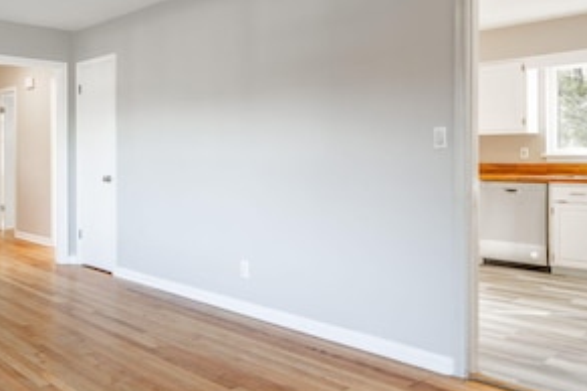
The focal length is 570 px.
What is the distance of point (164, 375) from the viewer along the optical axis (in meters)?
2.98

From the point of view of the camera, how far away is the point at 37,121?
6.82 meters

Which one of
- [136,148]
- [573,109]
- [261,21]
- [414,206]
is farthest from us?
[573,109]

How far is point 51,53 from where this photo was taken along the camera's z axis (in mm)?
5441

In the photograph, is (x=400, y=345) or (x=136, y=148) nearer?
(x=400, y=345)

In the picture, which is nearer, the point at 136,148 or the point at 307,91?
the point at 307,91

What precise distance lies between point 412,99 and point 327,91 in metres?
0.57

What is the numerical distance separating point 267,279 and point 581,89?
4224 millimetres

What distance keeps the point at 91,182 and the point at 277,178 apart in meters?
2.56

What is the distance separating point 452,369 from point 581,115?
4187mm

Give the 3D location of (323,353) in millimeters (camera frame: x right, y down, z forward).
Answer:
(140, 912, 3465)

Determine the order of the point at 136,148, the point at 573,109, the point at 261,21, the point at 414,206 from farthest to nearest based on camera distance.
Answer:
the point at 573,109
the point at 136,148
the point at 261,21
the point at 414,206

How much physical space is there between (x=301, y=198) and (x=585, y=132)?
395cm

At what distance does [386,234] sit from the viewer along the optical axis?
11.2 ft

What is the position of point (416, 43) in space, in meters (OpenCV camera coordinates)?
(0.65, -0.85, 3.25)

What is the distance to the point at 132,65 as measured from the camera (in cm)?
499

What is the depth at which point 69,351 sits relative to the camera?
3219 millimetres

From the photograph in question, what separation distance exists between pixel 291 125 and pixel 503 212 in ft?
10.5

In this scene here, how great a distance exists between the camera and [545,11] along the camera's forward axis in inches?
228

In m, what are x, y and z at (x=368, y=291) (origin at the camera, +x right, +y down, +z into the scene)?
(0.40, 0.55, 3.52)

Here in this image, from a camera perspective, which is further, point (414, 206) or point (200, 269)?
point (200, 269)

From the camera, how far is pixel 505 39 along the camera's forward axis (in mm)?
6428

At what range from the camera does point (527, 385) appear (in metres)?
3.18
